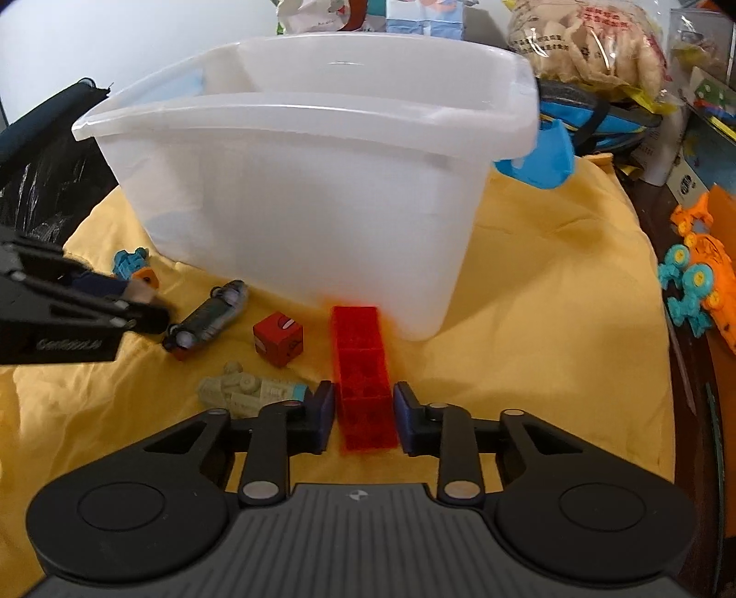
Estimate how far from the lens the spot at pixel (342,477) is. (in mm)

149 millimetres

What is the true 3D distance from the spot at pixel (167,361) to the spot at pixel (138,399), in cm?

3.2 centimetres

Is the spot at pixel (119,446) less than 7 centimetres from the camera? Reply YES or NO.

NO

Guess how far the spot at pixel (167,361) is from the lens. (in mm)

191 millimetres

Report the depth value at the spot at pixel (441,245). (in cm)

13.7 centimetres

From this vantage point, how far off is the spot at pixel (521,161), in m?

0.124 metres

